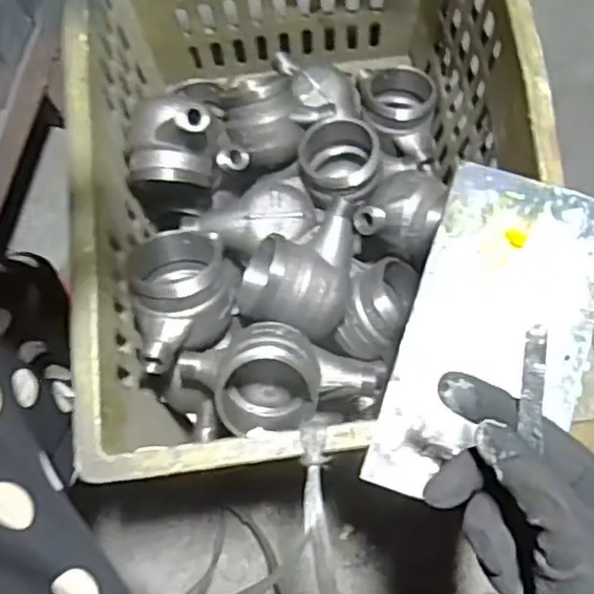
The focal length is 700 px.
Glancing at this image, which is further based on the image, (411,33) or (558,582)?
(411,33)

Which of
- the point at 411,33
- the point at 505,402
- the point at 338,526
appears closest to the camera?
the point at 505,402

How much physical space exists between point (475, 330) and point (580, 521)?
199mm

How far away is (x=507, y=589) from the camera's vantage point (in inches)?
12.91

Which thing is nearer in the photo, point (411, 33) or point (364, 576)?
point (364, 576)

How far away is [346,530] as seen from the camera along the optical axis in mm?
775

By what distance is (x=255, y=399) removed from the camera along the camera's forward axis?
63.6 centimetres

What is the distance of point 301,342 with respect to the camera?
594mm

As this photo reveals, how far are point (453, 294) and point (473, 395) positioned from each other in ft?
0.498

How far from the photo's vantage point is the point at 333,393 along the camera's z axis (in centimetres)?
59.8

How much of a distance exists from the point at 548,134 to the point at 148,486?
22.34 inches

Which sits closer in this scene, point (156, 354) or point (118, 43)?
point (156, 354)

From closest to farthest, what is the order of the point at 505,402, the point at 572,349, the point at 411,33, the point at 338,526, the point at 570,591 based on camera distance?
the point at 570,591
the point at 505,402
the point at 572,349
the point at 338,526
the point at 411,33

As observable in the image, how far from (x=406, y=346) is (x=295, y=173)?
33.6 cm

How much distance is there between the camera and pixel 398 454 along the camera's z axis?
0.470 meters

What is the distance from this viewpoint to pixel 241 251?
0.697 m

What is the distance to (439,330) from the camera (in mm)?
487

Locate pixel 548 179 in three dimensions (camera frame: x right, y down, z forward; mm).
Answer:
(189, -88, 518)

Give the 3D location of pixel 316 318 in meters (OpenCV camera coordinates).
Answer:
(0.018, 0.019, 0.622)

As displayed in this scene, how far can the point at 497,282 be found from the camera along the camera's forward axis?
0.492 m

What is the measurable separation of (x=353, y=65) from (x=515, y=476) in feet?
2.286

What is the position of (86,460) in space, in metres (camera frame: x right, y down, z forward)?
(-0.143, 0.111, 0.482)

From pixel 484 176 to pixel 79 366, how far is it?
1.068ft
